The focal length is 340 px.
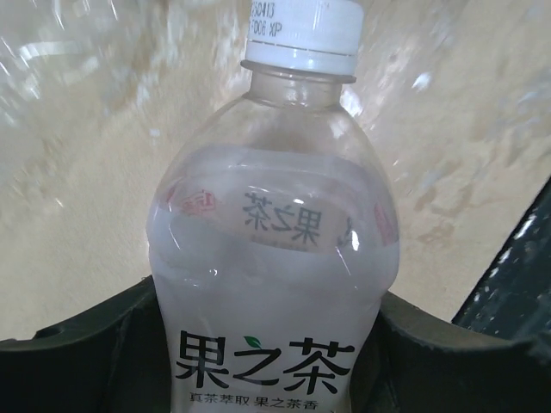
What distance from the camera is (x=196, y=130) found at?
20.0 cm

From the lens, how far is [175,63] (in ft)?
0.62

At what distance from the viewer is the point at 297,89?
87mm

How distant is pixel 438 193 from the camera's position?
21.6cm

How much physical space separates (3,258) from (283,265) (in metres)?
0.23

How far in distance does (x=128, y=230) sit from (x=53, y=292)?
0.07 meters

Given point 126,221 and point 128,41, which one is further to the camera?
point 126,221

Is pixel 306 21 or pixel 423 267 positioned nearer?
pixel 306 21

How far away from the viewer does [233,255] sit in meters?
0.08

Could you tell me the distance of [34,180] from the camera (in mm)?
203

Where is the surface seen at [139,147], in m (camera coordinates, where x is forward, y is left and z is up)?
(0.201, 0.085, 0.037)

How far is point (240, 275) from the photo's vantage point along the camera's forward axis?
83 millimetres

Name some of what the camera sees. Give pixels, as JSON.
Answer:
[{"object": "clear tea bottle", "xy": [274, 258]}]

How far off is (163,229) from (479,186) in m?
0.21

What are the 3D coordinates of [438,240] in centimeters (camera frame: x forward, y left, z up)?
(22.4, -10.6, -2.1)

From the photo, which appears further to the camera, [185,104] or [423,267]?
[423,267]

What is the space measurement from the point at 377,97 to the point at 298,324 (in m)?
0.16

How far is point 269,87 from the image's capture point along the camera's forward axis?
0.289ft
